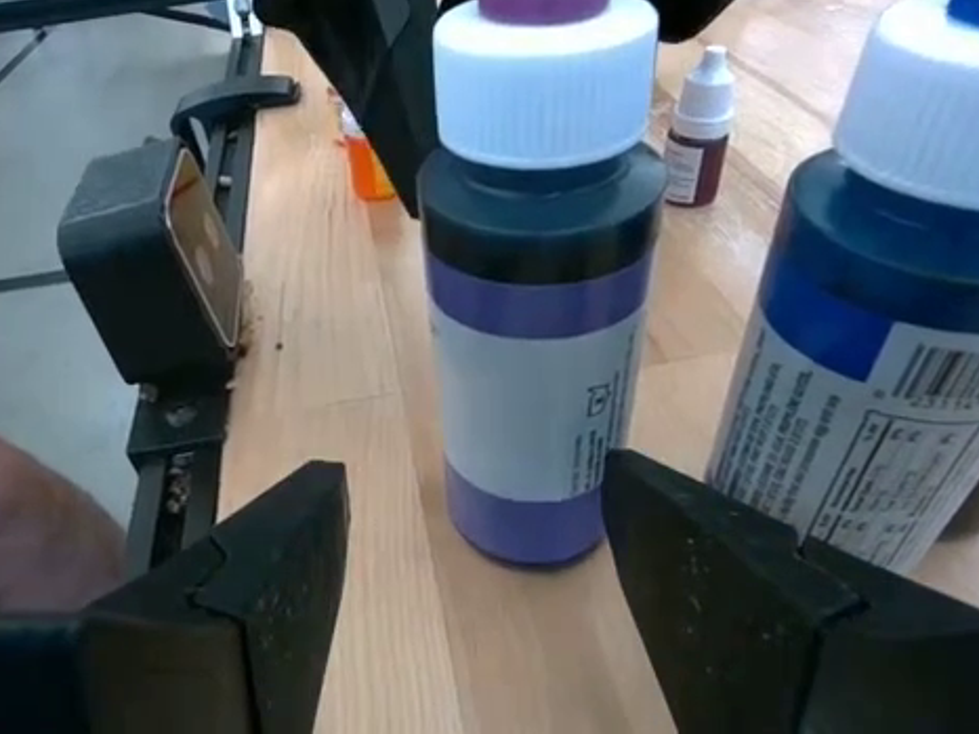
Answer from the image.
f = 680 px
In the horizontal range covered by the blue bottle near (914, 293) and the purple bottle near (538, 272), is the blue bottle near (914, 293) at the left or right end? Answer: right
To slide the blue bottle near (914, 293) away from the purple bottle near (538, 272), which way should I push it, right or left, from the camera's view? Answer: right
